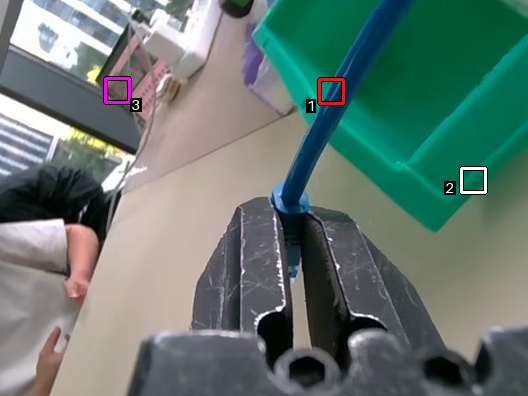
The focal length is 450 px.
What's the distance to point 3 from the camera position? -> 105.2 centimetres
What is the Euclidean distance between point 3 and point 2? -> 101.1 centimetres
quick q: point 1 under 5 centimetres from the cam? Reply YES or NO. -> NO
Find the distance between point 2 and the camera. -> 17.0 centimetres
